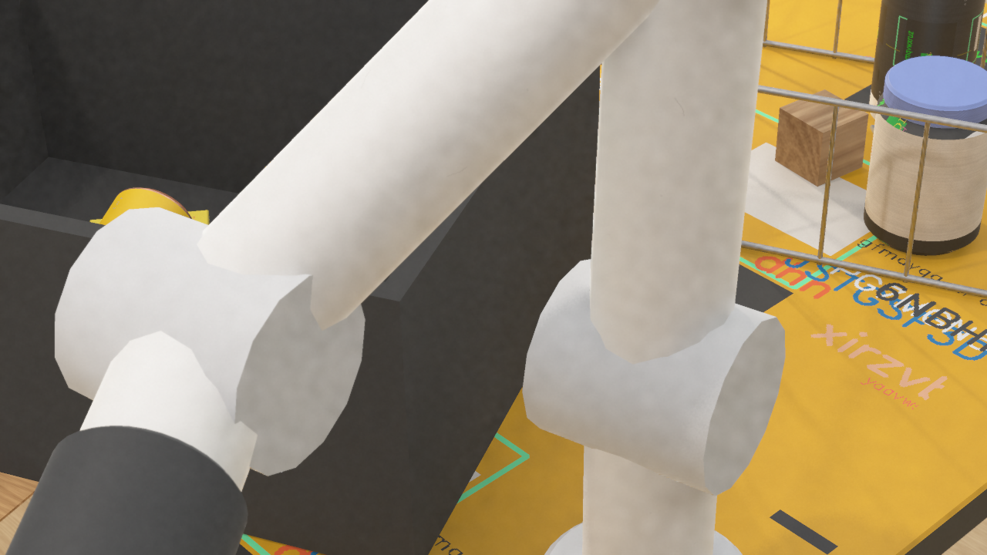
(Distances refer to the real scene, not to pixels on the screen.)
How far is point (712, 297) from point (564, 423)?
0.089 meters

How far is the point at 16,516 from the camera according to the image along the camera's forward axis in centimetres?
205.8

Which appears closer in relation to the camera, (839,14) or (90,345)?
(90,345)

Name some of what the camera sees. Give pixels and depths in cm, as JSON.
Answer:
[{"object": "block", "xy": [813, 137], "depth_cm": 116.9}]

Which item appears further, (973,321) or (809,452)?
(973,321)

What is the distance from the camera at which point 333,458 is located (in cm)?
86.4

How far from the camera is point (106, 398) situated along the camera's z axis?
2.057ft

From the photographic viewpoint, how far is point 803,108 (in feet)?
3.893

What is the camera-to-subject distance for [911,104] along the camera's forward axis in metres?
1.061

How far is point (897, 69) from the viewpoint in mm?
1091

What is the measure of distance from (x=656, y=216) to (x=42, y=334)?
0.350 m

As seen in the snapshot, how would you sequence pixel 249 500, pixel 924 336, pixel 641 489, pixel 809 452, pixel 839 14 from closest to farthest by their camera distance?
pixel 641 489, pixel 249 500, pixel 809 452, pixel 924 336, pixel 839 14

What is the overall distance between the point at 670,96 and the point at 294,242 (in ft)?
0.492

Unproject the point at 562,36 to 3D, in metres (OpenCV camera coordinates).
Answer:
(0.024, -0.085, 0.631)

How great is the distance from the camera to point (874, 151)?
1103mm

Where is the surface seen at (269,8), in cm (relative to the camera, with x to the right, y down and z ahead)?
(-13.6, -16.4, 108.8)

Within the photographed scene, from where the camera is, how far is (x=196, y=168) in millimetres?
1181

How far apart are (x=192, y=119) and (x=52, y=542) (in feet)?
2.026
